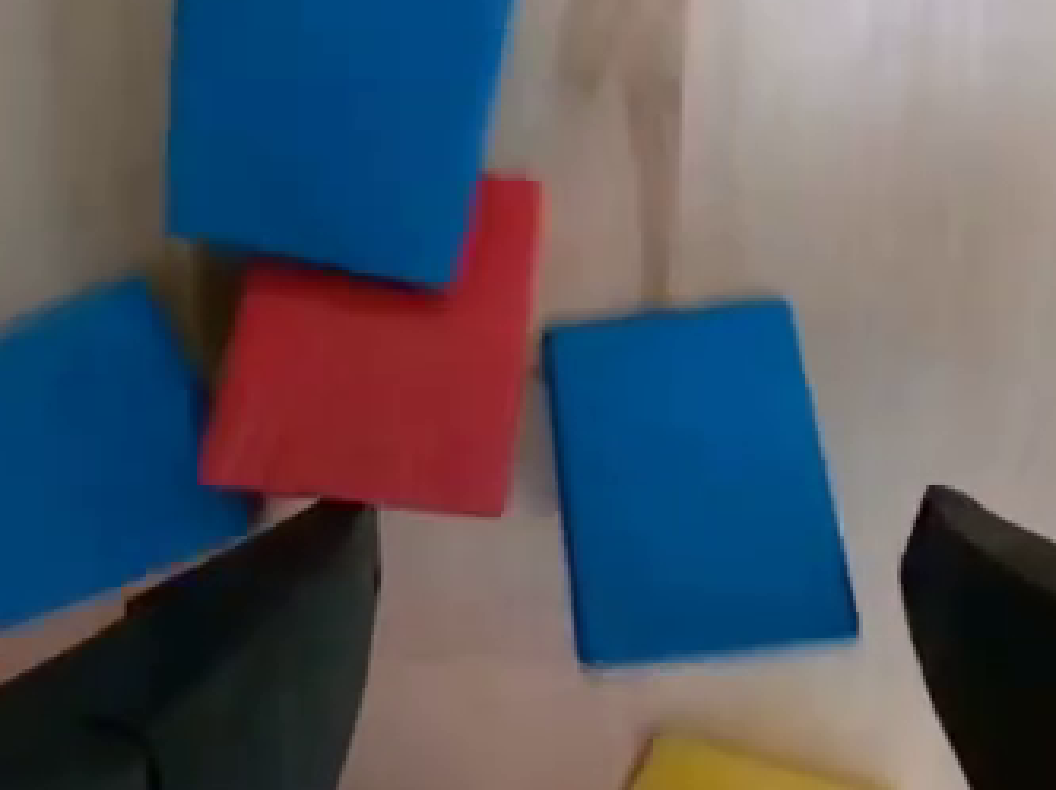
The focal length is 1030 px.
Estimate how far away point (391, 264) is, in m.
0.099
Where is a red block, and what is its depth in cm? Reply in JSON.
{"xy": [382, 379], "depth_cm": 10.3}
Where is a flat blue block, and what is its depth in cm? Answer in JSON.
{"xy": [696, 480], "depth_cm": 11.2}
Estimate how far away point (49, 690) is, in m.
0.063
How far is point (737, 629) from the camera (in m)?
0.107
